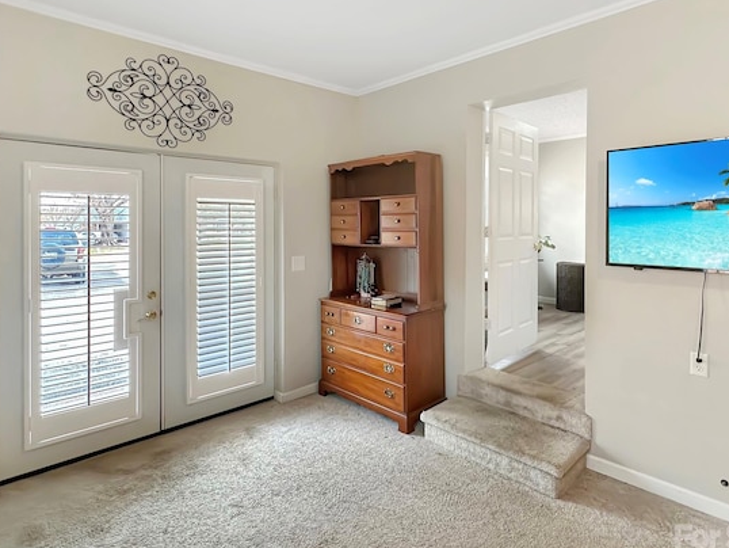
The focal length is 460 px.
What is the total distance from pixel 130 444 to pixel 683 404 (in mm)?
3440

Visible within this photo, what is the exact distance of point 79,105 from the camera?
9.40 ft

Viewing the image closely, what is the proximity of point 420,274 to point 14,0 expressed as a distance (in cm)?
290

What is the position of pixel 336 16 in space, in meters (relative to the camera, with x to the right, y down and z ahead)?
(-0.16, -1.54, 2.78)

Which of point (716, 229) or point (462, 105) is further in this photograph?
point (462, 105)

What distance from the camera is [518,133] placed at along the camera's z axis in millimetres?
4163

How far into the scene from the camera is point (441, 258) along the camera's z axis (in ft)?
11.9

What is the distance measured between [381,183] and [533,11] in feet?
5.95

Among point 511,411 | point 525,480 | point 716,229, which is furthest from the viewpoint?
point 511,411

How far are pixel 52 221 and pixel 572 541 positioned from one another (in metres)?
3.31

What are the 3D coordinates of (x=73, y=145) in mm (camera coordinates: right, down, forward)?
(-1775, -783, 2892)

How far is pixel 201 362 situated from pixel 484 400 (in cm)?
214

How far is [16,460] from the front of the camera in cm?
276

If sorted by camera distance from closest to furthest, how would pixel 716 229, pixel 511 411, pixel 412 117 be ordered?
pixel 716 229
pixel 511 411
pixel 412 117

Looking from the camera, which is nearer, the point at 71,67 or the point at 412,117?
the point at 71,67

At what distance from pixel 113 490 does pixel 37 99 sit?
2273 millimetres

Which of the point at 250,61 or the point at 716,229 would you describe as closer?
the point at 716,229

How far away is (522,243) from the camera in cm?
431

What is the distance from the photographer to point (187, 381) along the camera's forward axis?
11.3 ft

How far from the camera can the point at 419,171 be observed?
3397 millimetres

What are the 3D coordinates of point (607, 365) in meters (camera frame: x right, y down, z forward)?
(1.46, 0.55, 2.70)

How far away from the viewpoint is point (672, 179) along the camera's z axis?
7.62 feet

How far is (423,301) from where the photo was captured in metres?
3.48
